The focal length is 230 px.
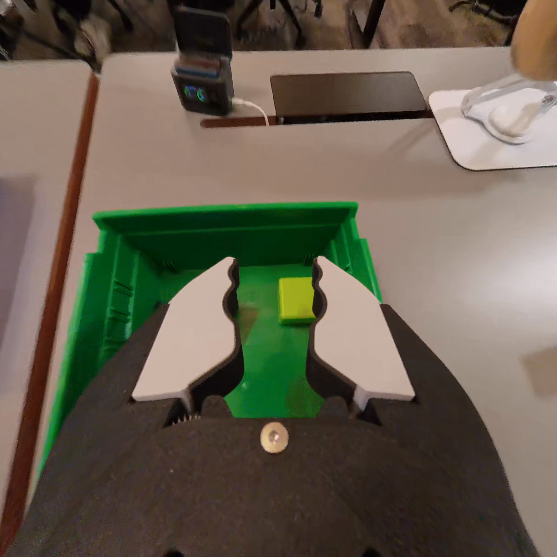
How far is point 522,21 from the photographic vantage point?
0.671 feet

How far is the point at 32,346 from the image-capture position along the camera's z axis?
0.805 feet

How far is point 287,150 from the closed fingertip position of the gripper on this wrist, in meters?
0.271

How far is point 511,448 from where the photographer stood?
23.4 cm

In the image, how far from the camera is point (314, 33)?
1.586m

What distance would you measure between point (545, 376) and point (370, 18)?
2151mm

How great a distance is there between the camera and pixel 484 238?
1.029 ft

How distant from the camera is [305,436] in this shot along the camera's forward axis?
50mm

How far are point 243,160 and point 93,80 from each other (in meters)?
0.302

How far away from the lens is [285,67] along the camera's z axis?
40.6 centimetres

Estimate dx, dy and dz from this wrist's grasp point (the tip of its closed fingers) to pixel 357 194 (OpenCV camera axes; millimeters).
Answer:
(112, -108, 183)

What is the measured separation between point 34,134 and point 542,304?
71.5cm

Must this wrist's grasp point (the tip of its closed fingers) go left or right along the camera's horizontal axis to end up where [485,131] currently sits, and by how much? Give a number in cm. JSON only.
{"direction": "right", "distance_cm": 33.2}

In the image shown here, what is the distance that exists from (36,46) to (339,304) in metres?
2.387

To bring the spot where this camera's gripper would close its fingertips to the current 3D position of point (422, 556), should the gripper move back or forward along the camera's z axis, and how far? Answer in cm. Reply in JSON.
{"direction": "back", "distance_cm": 10.8}

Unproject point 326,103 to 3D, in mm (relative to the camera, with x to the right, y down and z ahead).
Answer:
(79, -286, 382)

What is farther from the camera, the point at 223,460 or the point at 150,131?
the point at 150,131

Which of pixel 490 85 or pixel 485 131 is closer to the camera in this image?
pixel 490 85

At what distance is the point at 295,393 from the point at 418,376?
0.194 metres

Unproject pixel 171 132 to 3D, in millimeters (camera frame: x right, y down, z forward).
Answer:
(-159, -216, 346)

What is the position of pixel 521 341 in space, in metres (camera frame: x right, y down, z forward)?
(0.281, 0.073, 0.270)

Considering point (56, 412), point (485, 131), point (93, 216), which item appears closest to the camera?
point (56, 412)

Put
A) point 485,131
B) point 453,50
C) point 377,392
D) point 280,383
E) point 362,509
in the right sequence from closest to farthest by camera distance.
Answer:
point 362,509
point 377,392
point 280,383
point 485,131
point 453,50

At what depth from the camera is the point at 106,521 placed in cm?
4.0

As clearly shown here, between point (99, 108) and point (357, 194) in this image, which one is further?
point (99, 108)

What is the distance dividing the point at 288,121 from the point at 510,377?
1.480 ft

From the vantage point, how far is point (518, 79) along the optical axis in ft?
0.976
